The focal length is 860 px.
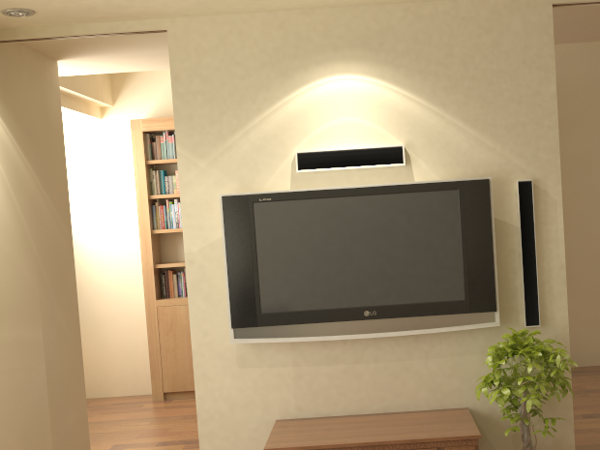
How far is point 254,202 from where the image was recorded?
4.36 metres

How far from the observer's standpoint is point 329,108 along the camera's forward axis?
14.5 feet

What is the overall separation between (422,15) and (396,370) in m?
1.84

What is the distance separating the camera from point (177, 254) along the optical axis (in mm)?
7815

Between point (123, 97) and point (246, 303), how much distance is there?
13.1 feet

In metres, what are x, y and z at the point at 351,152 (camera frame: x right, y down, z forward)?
(0.27, -0.37, 4.39)

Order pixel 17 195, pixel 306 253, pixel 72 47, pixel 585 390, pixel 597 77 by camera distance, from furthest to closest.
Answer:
pixel 597 77
pixel 585 390
pixel 72 47
pixel 17 195
pixel 306 253

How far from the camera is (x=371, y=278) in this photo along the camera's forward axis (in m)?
4.32

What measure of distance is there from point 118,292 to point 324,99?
13.3 ft

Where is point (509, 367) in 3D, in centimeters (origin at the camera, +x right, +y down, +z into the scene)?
(109, 74, 439)

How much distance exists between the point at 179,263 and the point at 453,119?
12.3 ft

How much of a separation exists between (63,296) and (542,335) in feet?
9.31

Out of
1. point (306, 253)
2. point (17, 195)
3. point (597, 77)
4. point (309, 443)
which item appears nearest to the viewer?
point (309, 443)

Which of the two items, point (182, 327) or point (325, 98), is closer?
point (325, 98)

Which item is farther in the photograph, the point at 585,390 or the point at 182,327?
the point at 182,327

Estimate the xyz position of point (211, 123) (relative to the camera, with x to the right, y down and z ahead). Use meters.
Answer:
(-0.45, -0.52, 4.49)

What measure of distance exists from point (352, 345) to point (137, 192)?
11.8ft

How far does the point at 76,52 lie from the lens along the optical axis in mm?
5277

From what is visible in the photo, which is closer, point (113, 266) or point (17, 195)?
point (17, 195)

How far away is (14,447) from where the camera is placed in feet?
14.6

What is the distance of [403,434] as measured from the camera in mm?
4011

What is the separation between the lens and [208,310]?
14.8 ft

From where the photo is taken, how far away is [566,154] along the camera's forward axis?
7.51m
